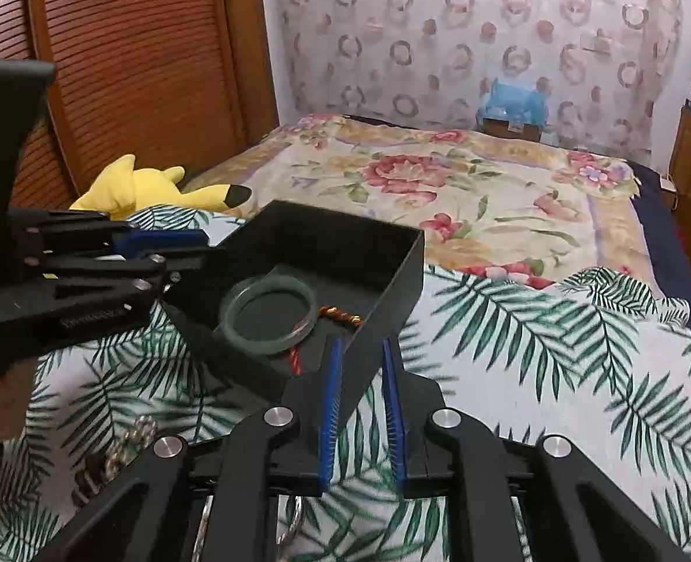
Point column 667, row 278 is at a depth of 23.0 inches.
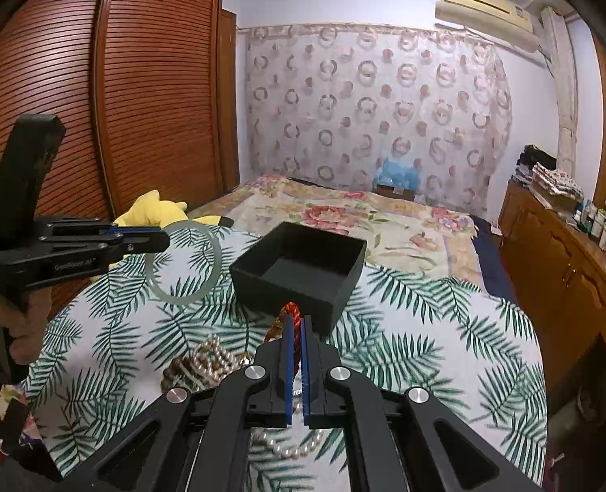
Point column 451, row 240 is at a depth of 40.7 inches.
